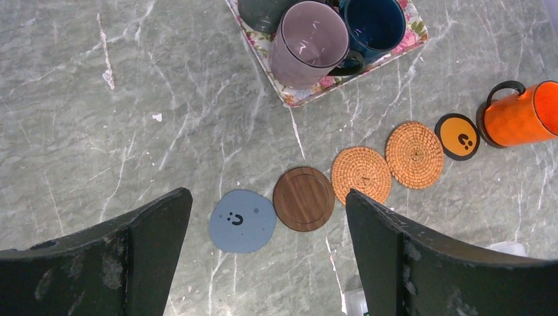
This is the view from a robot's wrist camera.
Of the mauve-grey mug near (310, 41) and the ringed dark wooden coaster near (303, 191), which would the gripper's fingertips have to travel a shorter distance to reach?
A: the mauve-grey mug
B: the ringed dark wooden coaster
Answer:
B
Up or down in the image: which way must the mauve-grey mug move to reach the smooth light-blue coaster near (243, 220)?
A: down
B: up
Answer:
A
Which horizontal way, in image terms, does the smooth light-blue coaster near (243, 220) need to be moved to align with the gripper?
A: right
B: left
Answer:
A
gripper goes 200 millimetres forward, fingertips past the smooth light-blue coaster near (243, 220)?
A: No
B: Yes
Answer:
B
